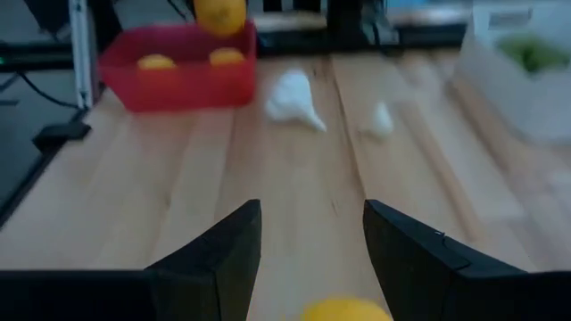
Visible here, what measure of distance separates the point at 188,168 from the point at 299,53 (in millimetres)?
267

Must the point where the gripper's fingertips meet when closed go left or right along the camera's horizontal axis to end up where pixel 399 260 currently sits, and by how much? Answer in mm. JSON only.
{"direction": "right", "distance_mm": 19}

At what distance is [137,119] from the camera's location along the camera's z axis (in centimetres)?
36.6

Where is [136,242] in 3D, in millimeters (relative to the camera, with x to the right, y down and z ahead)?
(-129, 69, 245)

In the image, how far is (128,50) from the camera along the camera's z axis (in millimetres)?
389

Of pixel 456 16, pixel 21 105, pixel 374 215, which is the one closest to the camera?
pixel 374 215

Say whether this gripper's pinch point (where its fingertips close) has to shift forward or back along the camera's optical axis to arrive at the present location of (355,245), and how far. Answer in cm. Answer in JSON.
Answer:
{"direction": "forward", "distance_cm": 12.6}

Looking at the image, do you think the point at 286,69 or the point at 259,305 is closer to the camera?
the point at 259,305

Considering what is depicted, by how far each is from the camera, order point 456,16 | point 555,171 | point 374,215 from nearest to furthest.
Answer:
point 374,215, point 555,171, point 456,16

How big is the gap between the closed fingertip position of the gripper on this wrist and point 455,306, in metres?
0.058

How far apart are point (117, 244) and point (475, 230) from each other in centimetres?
30.2

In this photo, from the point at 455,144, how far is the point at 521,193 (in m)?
0.076

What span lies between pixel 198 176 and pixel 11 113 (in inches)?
12.00

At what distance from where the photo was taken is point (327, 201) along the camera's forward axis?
10.47 inches

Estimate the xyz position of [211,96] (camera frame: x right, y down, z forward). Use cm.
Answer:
(-9.6, -8.2, 36.3)

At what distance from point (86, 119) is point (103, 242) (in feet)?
0.660

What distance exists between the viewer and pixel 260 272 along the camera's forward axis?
0.734 ft

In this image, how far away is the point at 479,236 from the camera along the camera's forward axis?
9.27 inches

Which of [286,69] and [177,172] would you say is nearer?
[177,172]

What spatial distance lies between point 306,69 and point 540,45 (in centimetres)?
30.1

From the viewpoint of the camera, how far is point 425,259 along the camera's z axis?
0.218ft

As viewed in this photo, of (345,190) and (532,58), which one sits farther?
(532,58)

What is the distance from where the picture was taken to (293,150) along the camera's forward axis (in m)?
0.314

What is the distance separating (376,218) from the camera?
0.301ft

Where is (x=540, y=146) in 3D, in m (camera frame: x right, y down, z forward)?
(0.265, -0.017, 0.302)

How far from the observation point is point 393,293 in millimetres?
83

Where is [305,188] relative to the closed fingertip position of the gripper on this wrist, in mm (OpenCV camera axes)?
(5, 6, 169)
